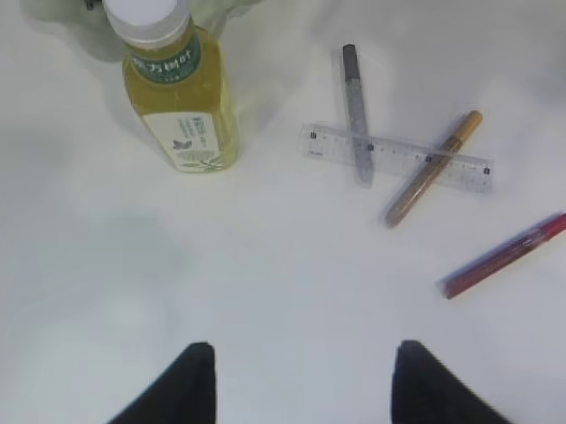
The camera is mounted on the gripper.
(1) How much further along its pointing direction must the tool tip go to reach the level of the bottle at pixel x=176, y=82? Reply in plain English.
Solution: The approach depth from the fingertips to the bottle at pixel x=176, y=82 is about 22.3 centimeters.
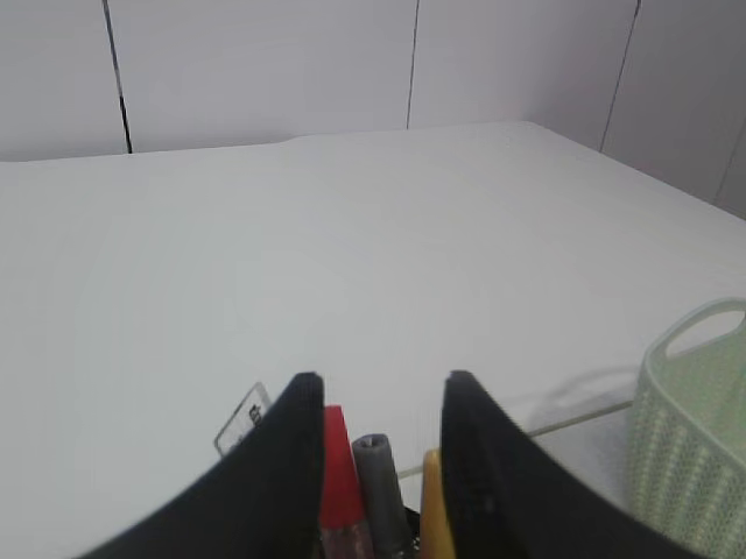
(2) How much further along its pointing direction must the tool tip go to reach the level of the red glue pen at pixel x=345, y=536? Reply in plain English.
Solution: The approach depth from the fingertips to the red glue pen at pixel x=345, y=536 is about 3.0 centimeters.
